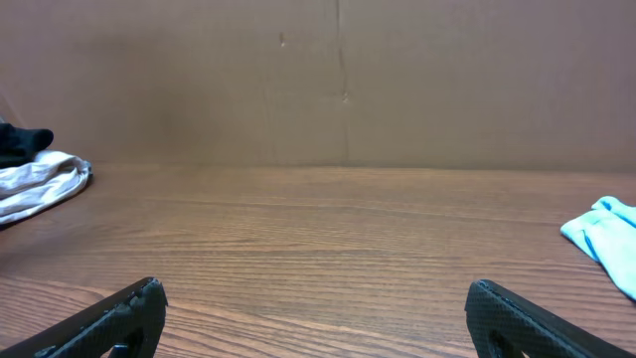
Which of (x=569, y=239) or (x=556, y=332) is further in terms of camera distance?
(x=569, y=239)

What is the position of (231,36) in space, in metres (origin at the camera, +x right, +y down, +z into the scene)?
(-0.151, -0.253, 0.575)

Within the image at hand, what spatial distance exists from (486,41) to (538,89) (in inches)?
4.59

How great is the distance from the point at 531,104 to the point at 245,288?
0.526 meters

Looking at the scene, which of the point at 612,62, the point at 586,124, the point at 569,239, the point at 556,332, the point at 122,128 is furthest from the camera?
the point at 122,128

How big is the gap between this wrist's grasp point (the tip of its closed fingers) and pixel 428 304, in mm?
270

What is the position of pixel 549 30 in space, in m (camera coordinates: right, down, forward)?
(0.348, -0.219, 0.475)

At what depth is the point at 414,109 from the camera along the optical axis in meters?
0.573

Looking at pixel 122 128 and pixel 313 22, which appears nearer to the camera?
pixel 313 22

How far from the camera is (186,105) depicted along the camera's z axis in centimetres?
66.4

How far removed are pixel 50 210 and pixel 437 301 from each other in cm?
66.7

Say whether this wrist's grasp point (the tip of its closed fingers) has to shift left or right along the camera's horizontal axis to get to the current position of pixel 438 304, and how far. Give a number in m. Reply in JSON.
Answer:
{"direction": "right", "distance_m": 0.124}

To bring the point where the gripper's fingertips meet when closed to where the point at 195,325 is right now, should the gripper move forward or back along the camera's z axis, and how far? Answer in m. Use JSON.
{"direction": "forward", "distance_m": 0.227}

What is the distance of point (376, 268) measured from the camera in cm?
37.6

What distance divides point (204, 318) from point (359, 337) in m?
0.158

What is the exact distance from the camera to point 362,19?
520mm

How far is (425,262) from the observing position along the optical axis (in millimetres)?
378

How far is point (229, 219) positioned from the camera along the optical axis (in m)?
0.503

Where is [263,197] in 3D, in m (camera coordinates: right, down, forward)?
(-0.089, 0.034, 0.559)

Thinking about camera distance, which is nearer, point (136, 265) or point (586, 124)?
point (136, 265)

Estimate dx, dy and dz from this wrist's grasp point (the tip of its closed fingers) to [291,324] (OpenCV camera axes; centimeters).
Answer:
(-2.3, 10.9, 22.0)

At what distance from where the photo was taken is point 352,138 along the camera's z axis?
2.046 ft

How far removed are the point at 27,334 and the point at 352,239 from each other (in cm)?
36.9

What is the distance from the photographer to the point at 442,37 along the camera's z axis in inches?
20.04

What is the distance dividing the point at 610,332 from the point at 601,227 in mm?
146

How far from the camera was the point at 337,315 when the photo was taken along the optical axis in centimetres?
31.9

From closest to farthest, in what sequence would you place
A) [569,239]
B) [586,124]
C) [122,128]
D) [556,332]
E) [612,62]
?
1. [556,332]
2. [569,239]
3. [612,62]
4. [586,124]
5. [122,128]
